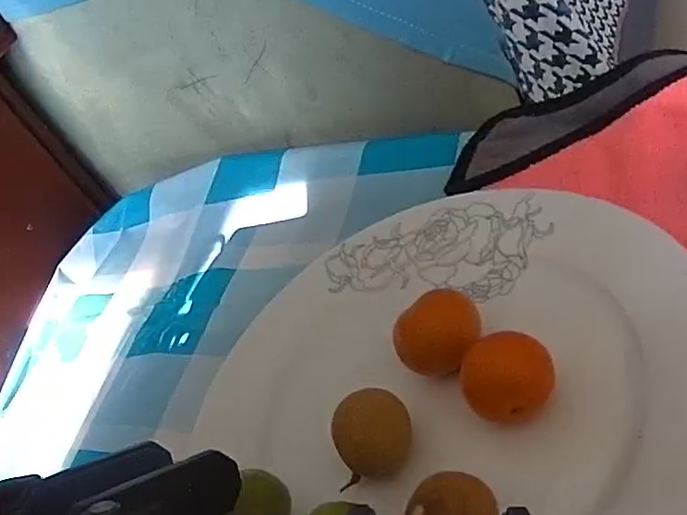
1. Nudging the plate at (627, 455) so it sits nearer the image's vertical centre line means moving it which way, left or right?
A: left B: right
A: left
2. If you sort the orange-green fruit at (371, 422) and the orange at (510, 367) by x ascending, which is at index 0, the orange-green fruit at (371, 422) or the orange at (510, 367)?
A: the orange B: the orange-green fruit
B: the orange-green fruit
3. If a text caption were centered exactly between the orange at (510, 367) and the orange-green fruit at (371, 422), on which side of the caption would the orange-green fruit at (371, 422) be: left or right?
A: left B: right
A: left
